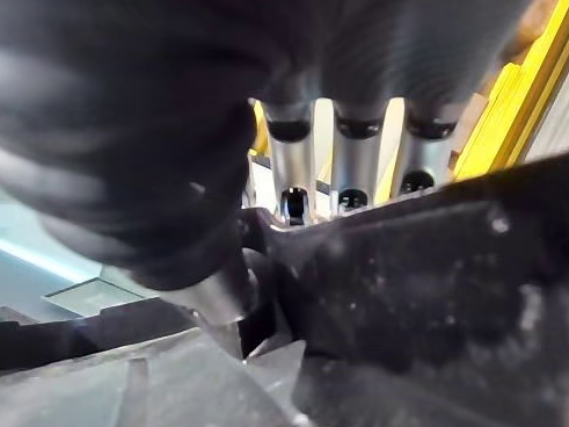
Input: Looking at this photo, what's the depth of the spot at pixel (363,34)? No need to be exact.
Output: 3 inches
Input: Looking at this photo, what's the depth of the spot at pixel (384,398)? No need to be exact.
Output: 3 inches
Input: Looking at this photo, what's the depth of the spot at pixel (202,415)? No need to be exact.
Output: 4 inches
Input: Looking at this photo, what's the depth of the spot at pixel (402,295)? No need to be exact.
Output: 3 inches
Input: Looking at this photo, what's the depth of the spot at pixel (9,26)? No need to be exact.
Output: 2 inches
